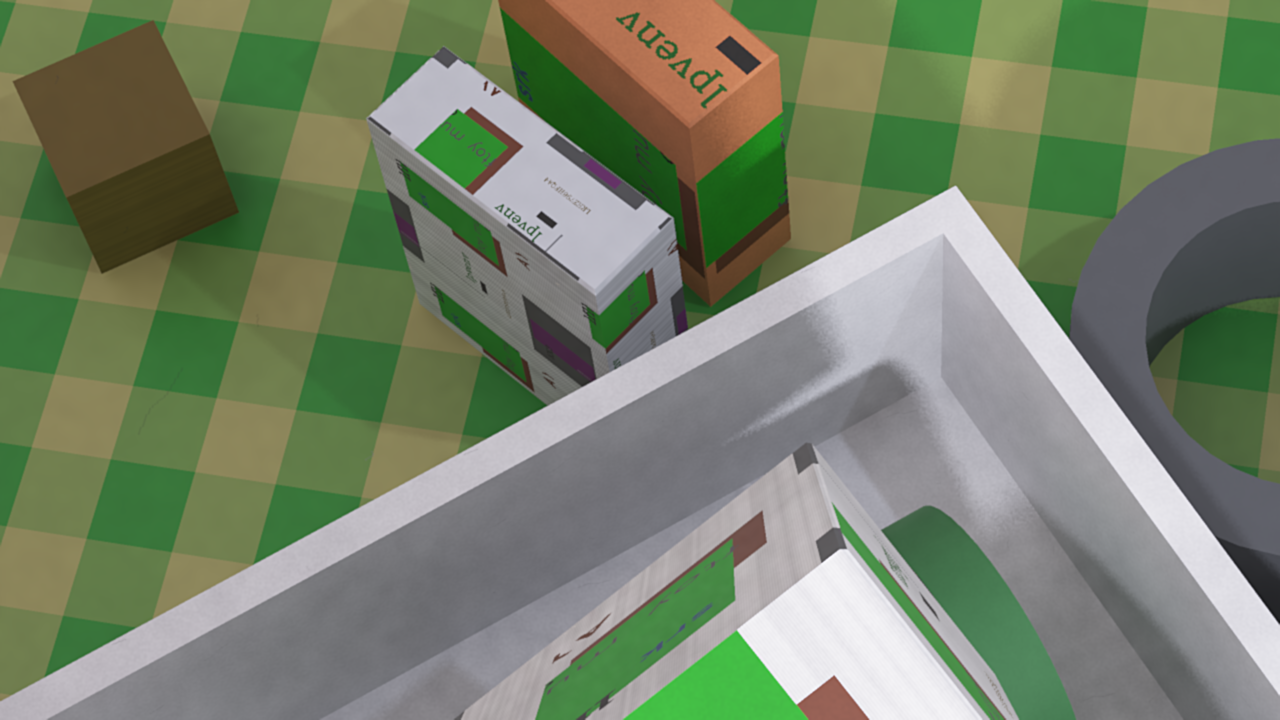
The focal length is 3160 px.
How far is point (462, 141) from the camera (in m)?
0.728
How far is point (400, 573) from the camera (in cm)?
72.0
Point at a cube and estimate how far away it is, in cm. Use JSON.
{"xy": [127, 146], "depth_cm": 79.7}
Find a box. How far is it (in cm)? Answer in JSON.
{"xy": [667, 117], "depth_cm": 73.7}
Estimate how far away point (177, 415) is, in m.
0.805
